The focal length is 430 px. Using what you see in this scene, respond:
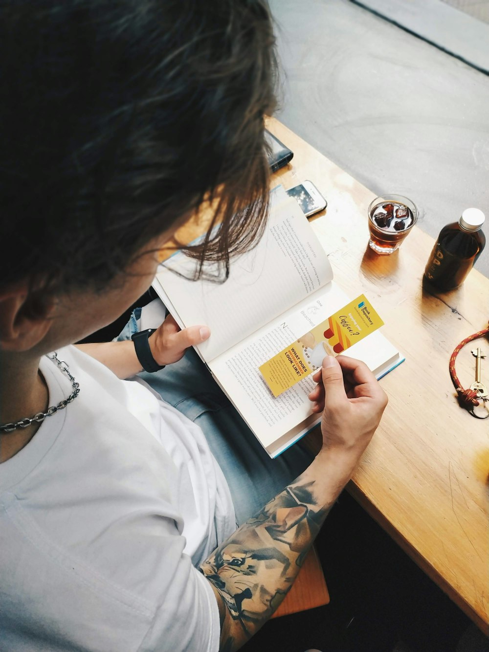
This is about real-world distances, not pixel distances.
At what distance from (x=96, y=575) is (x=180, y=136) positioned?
1.54 feet

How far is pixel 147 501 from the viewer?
0.58m

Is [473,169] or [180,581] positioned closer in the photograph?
[180,581]

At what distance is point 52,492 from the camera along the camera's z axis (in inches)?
19.8

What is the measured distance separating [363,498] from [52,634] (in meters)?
0.48

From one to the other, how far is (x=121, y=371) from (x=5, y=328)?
0.52 metres

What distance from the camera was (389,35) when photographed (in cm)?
148

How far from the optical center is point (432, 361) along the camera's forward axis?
79 cm

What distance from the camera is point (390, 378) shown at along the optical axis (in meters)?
0.79

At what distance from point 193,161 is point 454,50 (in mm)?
1498

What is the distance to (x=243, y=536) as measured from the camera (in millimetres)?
720

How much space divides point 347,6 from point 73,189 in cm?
173

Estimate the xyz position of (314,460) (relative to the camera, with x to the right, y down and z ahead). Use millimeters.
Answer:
(124, 237, 762)

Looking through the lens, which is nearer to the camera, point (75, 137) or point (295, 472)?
point (75, 137)

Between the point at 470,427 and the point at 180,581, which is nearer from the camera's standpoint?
the point at 180,581

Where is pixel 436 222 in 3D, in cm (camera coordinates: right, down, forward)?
(50, -27, 112)

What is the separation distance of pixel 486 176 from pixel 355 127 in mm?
401

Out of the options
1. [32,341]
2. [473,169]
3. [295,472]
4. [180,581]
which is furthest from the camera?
[473,169]

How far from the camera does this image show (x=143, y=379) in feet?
3.09

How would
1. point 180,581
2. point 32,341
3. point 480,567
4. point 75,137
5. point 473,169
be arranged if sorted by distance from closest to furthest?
point 75,137 → point 32,341 → point 180,581 → point 480,567 → point 473,169

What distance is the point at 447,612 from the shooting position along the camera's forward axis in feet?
4.00

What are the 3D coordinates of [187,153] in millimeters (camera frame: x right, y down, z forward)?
(-44, -132, 329)

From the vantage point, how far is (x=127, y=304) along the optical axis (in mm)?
470
